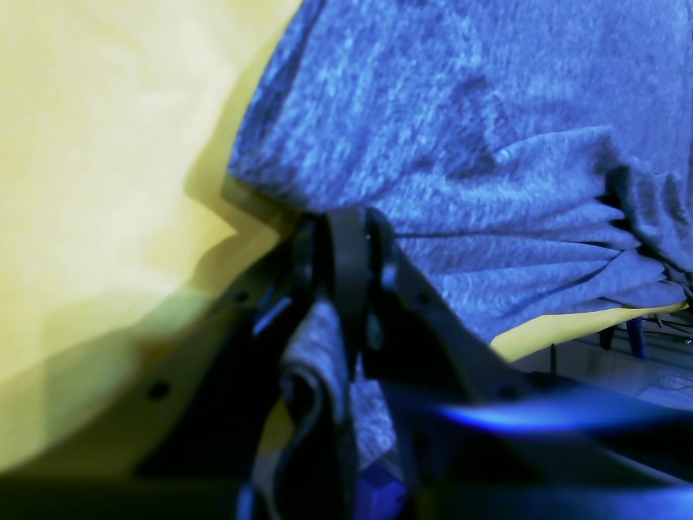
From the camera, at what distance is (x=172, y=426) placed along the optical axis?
0.055 meters

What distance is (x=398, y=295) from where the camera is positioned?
0.288 ft

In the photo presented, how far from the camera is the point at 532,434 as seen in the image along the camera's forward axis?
0.057 m

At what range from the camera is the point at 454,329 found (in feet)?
0.253

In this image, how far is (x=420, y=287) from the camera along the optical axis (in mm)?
90

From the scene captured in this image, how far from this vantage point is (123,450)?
0.051m

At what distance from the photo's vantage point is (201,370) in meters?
0.066

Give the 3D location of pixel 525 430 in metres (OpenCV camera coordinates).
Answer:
(0.026, 0.025, 0.057)

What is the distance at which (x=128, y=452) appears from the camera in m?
0.051

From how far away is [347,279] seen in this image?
9.4 cm
